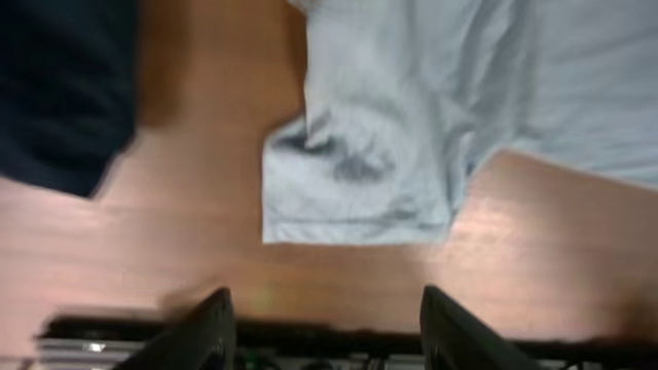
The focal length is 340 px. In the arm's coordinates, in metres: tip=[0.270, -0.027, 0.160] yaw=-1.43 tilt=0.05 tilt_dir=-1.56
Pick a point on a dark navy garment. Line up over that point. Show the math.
Dark navy garment: at (67, 37)
Spot straight below the gripper: (319, 129)
Offset right in the picture ≈ -0.134 m
Offset up in the picture ≈ 0.062 m
Picture right, in the arm's axes = (cos(yaw), sin(yaw)) = (cos(-1.43), sin(-1.43)) = (0.140, -0.990)
Picture up, in the arm's axes = (-sin(yaw), cos(yaw)) = (0.990, 0.140)
Move = offset right · picture right + offset up · picture up = -0.134 · (0.140, -0.990) + 0.062 · (0.990, 0.140) = (0.043, 0.141) m
Target = tip + move = (0.270, -0.027) + (0.043, 0.141) = (0.313, 0.114) m
Distance to move = √(0.043² + 0.141²) = 0.147 m
Lined up to begin with (within 0.02 m)? 0.147 ≥ 0.02, so no
